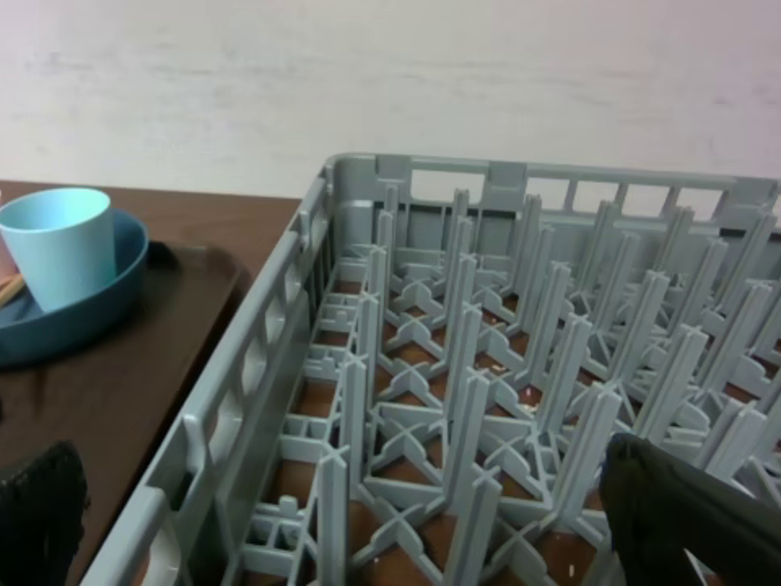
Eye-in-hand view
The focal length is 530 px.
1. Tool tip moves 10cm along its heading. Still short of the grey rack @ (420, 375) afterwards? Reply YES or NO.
YES.
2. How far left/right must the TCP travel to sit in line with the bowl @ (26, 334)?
197mm left.
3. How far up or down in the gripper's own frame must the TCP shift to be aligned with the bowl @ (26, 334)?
94mm down.
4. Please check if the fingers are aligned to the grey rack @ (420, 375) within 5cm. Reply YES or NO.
NO.
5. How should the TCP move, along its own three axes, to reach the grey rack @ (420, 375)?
55mm right, 116mm down, 210mm forward.
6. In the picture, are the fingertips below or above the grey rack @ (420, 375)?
Below.
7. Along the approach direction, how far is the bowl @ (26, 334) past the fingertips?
About 222mm.
